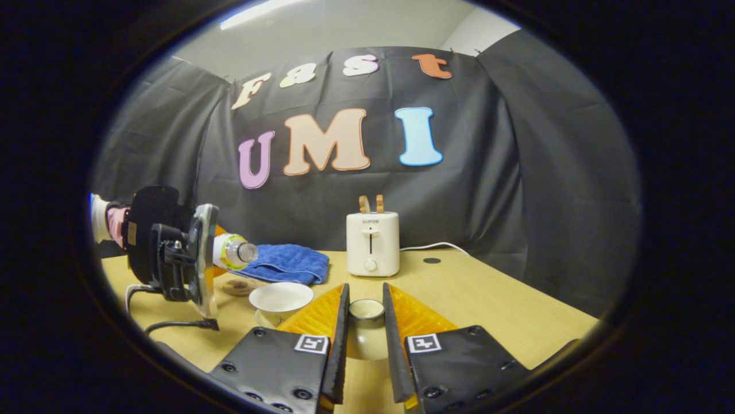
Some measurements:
Query: Determine whether the spot at pixel <310, 344> is located at a distance greater than 3 cm from the camera. (Y/N)
Result: Y
Query: Determine whether the spot at pixel <259, 252> is located at a distance greater than 21 cm from the camera. (Y/N)
Result: Y
Query: Determine whether the spot at pixel <364, 320> is located at a distance greater than 20 cm from the camera. (Y/N)
Result: N
Query: Determine whether the spot at pixel <433, 121> is located at a distance greater than 100 cm from the camera. (Y/N)
Result: N
Query: Determine whether the spot at pixel <329, 216> is located at a distance greater than 53 cm from the camera. (Y/N)
Result: Y
Query: Determine whether the spot at pixel <405, 341> is located at a distance greater than 4.2 cm from the camera. (Y/N)
Result: Y
